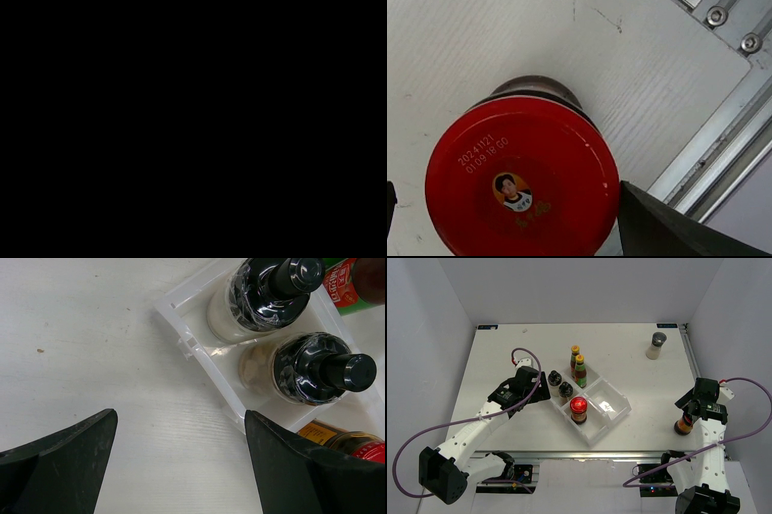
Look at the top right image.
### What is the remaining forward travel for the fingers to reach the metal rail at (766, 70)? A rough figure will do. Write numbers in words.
Twelve centimetres

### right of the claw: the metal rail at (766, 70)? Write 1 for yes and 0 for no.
1

